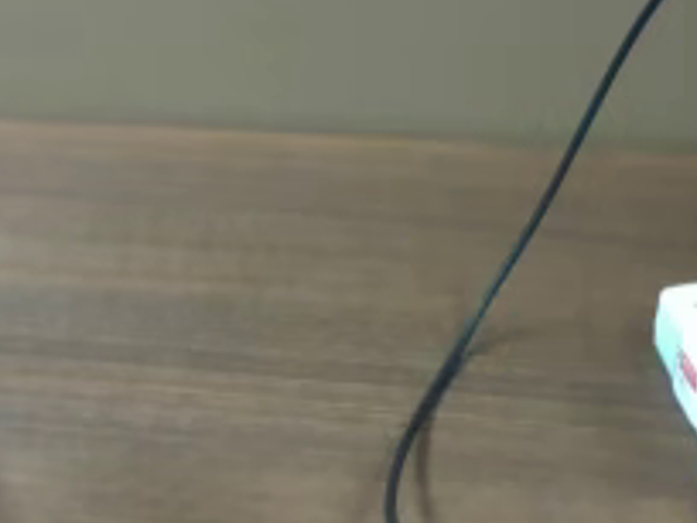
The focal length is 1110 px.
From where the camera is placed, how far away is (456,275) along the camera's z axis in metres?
0.51

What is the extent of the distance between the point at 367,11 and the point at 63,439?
0.31 metres

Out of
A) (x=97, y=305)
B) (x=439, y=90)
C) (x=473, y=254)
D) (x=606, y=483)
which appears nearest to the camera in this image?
(x=606, y=483)

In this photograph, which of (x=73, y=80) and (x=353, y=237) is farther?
(x=73, y=80)

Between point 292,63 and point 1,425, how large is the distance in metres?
0.29

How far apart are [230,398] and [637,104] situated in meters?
0.32

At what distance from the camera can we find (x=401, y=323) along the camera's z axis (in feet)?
1.55

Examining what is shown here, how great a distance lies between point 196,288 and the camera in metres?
0.50

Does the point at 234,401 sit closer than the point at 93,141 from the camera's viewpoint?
Yes

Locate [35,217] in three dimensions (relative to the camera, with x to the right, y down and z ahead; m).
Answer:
(-0.156, -0.023, 0.561)

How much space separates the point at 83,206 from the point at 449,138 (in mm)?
212

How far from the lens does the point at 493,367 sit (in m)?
0.45

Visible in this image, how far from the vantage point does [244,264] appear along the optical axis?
1.699 feet

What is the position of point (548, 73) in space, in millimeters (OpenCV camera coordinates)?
(114, -107, 620)

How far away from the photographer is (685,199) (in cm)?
57.0

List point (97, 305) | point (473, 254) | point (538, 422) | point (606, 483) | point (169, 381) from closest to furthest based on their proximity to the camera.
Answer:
point (606, 483), point (538, 422), point (169, 381), point (97, 305), point (473, 254)

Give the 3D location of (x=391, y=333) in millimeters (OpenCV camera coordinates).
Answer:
(18, 29, 468)

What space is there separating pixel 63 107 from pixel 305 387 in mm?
314

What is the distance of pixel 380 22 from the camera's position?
617 mm

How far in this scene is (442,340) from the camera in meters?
0.46

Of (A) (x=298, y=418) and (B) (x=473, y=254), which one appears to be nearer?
(A) (x=298, y=418)

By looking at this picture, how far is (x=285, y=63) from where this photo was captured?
2.089 ft

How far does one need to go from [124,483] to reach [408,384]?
0.11 metres
